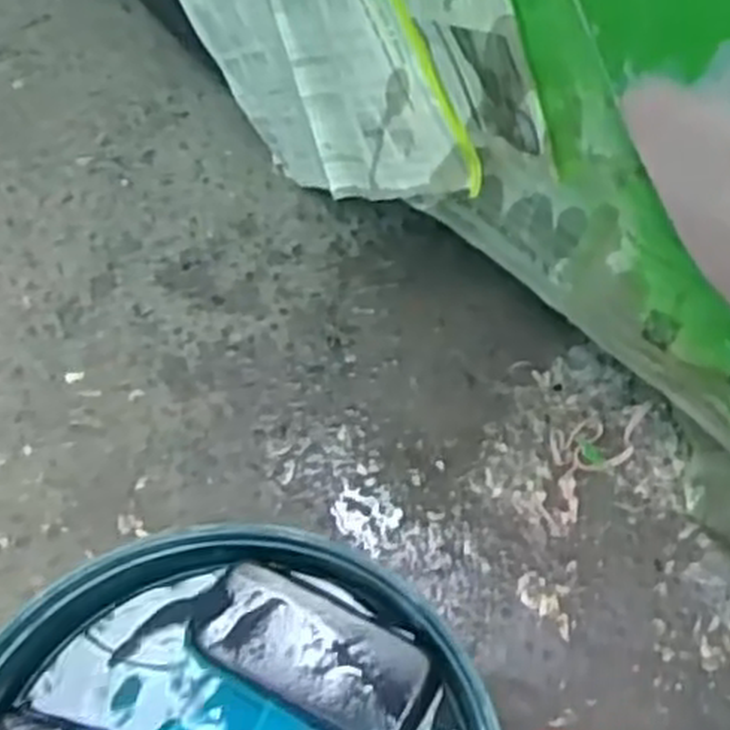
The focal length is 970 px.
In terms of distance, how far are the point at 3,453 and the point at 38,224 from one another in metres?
0.249

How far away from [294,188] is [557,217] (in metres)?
0.348

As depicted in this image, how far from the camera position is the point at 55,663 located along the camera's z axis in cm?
56.4

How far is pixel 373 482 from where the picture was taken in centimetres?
91.5

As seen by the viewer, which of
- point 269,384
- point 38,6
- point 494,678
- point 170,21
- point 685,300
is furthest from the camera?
point 38,6

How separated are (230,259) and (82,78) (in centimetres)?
29.4

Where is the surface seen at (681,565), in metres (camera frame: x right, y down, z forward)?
(0.296, 0.187, 0.876)

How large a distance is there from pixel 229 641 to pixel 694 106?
0.390 metres

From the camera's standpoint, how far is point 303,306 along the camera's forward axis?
0.999 meters

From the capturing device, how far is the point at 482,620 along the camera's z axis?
850 millimetres

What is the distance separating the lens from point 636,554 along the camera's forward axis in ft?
2.892

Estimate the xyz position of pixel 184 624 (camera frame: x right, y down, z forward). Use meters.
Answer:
(-0.106, 0.152, 0.566)

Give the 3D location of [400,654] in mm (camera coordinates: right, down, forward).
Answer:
(21, 168, 551)

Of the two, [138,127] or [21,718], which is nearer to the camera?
[21,718]

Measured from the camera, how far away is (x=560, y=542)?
882 mm

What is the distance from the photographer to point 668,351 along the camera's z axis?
779 millimetres

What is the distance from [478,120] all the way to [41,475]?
516 millimetres

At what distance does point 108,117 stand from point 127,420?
1.145 feet

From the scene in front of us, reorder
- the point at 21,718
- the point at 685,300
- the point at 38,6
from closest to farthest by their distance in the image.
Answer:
the point at 21,718, the point at 685,300, the point at 38,6

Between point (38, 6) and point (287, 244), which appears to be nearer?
point (287, 244)

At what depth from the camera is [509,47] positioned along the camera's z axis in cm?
62.2

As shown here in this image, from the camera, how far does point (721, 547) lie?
0.878 metres

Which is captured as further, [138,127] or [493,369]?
[138,127]
